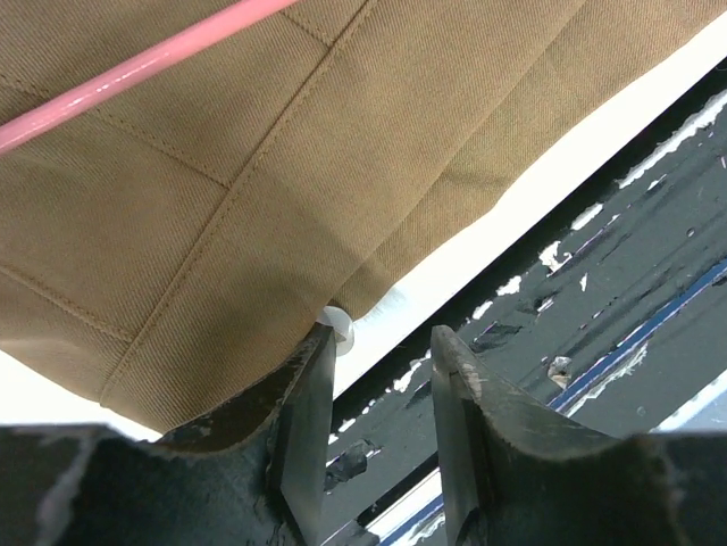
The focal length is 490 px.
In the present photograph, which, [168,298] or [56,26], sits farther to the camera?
[168,298]

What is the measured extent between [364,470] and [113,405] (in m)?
0.093

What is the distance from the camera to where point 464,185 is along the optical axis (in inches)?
5.45

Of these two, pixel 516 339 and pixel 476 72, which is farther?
pixel 516 339

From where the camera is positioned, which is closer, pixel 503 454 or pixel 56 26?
pixel 503 454

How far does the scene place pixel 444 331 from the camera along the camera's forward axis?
0.135 meters

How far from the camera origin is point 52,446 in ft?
0.111

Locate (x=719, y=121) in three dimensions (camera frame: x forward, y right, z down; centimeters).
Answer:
(15.4, 11.7, -5.0)

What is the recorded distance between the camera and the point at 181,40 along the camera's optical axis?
10.3 cm

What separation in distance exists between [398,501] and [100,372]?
0.411 feet

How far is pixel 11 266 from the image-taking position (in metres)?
0.116

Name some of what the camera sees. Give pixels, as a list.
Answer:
- small white button (337, 325)

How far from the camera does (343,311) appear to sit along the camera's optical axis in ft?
0.487

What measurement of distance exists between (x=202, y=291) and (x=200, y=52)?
0.055 metres

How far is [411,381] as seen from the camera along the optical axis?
0.171 metres

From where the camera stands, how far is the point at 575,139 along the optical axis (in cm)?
14.7

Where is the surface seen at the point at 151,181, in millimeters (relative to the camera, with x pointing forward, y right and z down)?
(116, -49, -21)

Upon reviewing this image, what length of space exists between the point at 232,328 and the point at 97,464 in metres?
0.099
